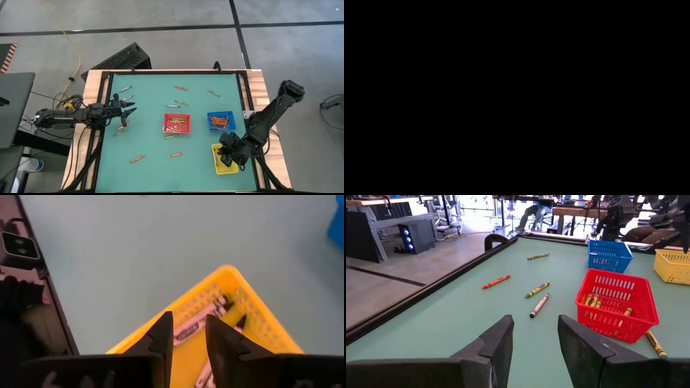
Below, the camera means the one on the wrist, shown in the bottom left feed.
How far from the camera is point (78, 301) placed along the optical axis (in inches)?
9.91

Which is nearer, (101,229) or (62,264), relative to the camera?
(101,229)

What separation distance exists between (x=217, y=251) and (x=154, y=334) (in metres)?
0.14

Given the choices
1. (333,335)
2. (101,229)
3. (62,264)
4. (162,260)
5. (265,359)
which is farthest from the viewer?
(62,264)

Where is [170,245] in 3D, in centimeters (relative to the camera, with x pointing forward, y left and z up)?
(20.6, 0.4, 5.7)

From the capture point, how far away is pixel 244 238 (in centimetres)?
17.6

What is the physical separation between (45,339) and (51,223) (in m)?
0.19

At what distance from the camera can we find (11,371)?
0.28m

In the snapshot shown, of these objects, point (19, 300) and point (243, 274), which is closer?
point (243, 274)

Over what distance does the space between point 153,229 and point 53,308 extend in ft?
0.65

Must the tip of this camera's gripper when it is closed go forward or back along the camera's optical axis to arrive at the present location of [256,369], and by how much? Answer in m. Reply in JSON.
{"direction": "back", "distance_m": 0.056}

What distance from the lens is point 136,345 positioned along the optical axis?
0.215ft

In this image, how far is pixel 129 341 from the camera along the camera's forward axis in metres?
0.14

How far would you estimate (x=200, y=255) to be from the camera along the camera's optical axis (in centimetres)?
19.2

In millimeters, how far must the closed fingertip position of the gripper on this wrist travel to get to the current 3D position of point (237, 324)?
74

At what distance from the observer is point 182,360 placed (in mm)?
179

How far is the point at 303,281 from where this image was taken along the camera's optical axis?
155 millimetres

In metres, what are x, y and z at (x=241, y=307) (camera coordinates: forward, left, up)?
(0.161, -0.063, -0.014)

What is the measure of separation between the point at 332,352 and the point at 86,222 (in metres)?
0.32

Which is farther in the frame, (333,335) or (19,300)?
(19,300)

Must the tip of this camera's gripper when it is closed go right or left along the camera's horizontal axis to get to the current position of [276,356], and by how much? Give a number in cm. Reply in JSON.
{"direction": "right", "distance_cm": 1.7}

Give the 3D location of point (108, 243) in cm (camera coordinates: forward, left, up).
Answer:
(23.9, 9.0, 6.8)

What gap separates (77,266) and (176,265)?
156 millimetres

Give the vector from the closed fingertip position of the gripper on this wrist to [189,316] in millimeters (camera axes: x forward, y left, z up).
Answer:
(65, -5, -5)

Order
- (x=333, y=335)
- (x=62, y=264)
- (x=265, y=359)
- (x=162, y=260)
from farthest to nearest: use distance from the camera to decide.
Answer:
(x=62, y=264), (x=162, y=260), (x=333, y=335), (x=265, y=359)

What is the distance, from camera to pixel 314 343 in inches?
5.88
